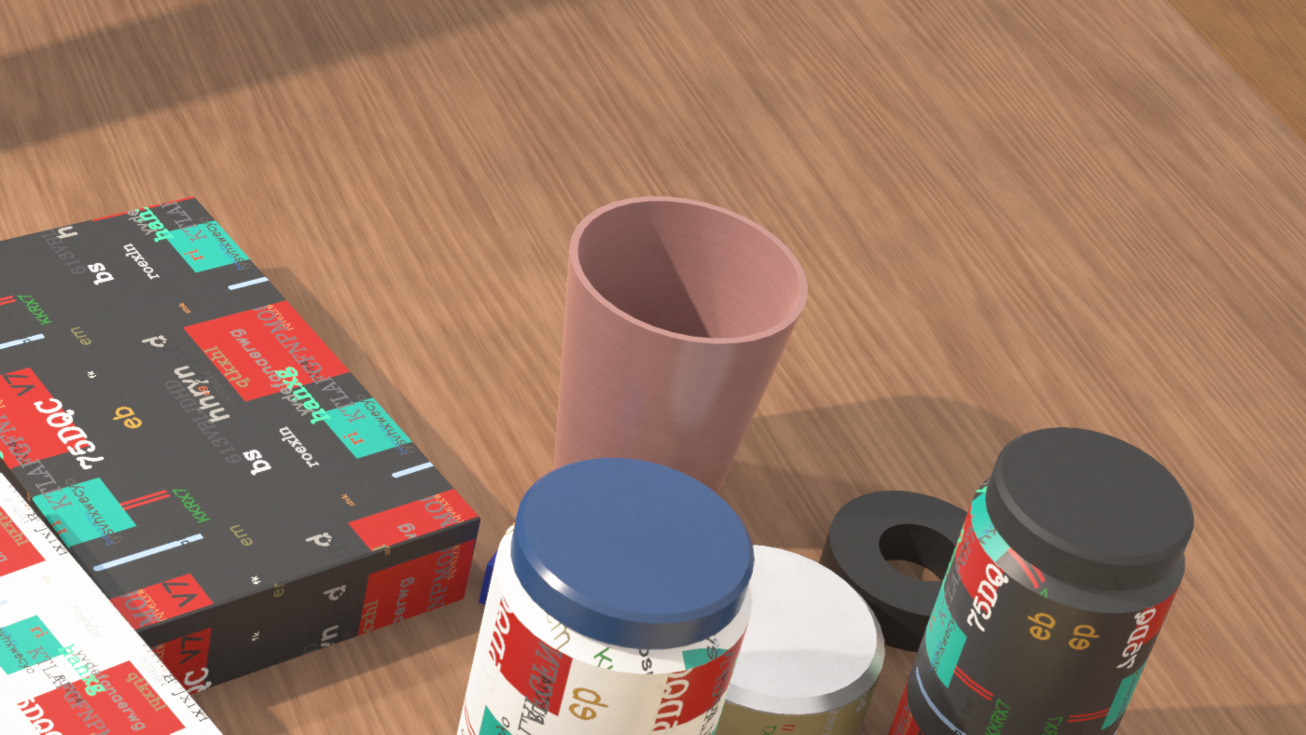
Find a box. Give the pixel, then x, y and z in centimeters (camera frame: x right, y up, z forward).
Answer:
[211, 449], at (-15.6, -2.9, 95.6)

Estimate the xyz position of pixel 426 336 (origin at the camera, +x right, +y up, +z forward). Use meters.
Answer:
(-0.092, 0.013, 1.098)

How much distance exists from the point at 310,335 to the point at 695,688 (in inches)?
10.33

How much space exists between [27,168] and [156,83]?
91 mm

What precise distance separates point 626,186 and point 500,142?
61 millimetres

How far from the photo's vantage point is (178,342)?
1.00 meters

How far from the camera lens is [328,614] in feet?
3.07

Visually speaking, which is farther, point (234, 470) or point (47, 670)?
point (234, 470)

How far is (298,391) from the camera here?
990 mm

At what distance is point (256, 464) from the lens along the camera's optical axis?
3.129 feet

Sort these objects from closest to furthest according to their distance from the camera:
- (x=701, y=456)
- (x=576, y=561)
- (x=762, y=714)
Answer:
(x=576, y=561) → (x=762, y=714) → (x=701, y=456)

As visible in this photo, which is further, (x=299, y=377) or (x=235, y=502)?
(x=299, y=377)

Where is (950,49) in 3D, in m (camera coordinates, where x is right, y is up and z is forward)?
(0.151, 0.161, 1.369)

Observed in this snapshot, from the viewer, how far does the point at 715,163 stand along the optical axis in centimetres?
124.3

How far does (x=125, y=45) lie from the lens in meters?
1.22

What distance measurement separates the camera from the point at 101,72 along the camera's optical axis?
1201 mm

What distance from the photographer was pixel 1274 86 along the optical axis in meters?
3.01

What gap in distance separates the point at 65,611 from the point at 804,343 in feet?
1.30
